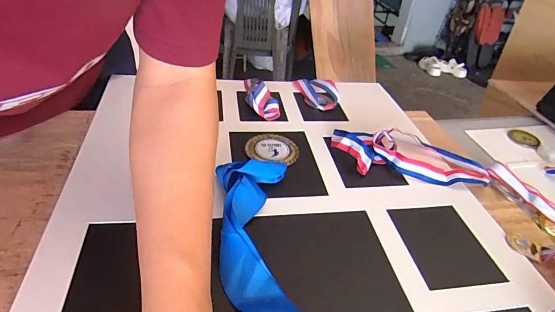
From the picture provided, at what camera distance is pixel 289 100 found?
614mm

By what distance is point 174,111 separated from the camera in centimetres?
30.9

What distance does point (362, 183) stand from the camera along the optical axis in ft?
1.537

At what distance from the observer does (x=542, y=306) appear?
34.0 centimetres

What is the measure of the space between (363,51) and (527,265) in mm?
1815

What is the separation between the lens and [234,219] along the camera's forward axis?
340mm

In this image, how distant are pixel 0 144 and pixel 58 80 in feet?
0.807

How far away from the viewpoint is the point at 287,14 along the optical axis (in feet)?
5.746

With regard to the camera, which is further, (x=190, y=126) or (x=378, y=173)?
(x=378, y=173)

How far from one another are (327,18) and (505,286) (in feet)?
5.591

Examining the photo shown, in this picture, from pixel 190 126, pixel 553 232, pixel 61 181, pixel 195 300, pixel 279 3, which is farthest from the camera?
pixel 279 3

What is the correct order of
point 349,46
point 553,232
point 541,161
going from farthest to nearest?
point 349,46
point 541,161
point 553,232

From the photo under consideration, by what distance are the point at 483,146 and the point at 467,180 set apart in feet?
0.492

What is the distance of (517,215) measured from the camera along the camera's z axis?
44.5cm

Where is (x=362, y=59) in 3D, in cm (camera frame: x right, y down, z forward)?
(49.2, -56.6, 206.5)

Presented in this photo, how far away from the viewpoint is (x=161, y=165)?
0.949 feet

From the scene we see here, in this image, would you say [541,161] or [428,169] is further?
[541,161]

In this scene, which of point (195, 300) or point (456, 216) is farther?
point (456, 216)

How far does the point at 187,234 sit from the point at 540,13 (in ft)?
3.027

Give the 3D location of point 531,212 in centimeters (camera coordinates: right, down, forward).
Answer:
(32.8, 7.3, 46.2)

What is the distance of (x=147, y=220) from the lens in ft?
0.907

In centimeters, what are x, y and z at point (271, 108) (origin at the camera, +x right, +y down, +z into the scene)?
(-1.0, -7.5, 55.5)

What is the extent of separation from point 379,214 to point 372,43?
1.868 metres
